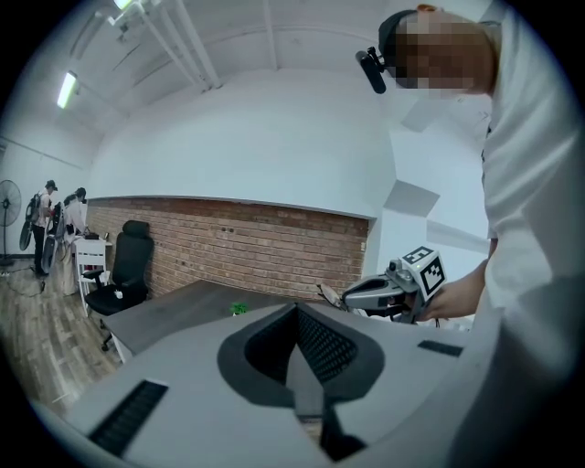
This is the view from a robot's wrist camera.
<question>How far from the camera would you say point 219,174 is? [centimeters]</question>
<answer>Point 219,174 sits about 92.9 cm away.</answer>
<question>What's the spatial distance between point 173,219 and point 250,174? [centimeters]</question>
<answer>My estimate is 91.7 cm.</answer>
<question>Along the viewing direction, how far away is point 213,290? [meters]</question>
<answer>Approximately 0.882 m.</answer>
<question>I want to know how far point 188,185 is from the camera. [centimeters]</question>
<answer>93.8 cm, roughly.</answer>
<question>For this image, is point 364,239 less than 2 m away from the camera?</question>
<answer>yes</answer>
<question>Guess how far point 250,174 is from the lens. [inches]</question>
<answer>I'd estimate 36.2 in.</answer>
